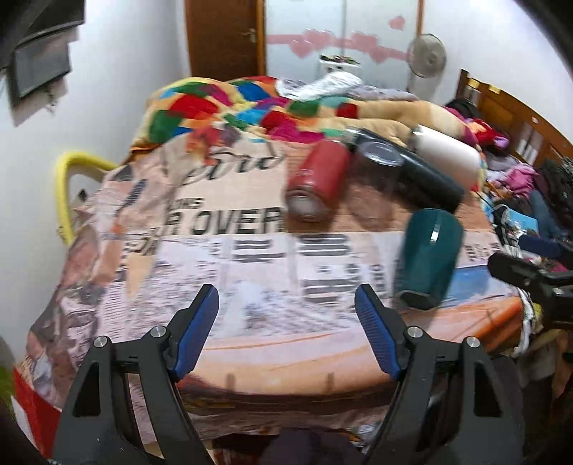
Input: What is the distance between the red bottle at pixel (311, 194) and the dark teal cup at pixel (434, 234), measured point to point (inches)?
Output: The distance is about 5.1 in.
Input: From the camera's point of view, is the dark teal cup or the red bottle farther away?
Output: My answer is the red bottle.
Input: Would the red bottle make it through a 3 in-wide passage? Yes or no?
Output: Yes
